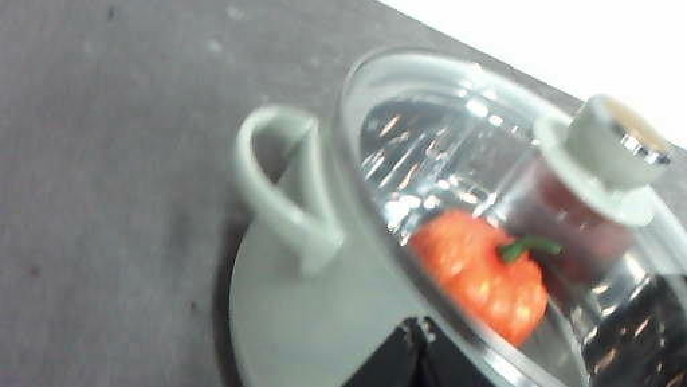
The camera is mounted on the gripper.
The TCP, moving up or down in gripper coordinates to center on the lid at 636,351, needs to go 127mm down.
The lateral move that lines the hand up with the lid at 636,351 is 127mm right.
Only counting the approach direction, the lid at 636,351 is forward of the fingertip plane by 190mm.
